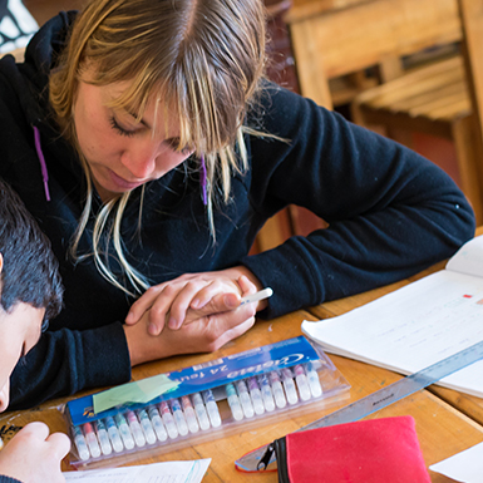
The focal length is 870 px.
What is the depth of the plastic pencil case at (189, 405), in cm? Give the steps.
Edges: (72, 439), (335, 366)
Real size ≈ 27.8 cm
Size in the image = √((335 − 72)² + (439 − 366)²) = 273 px
Depth = focal length × real size ÷ size in the image = 870 × 27.8 ÷ 273 = 88.6 cm
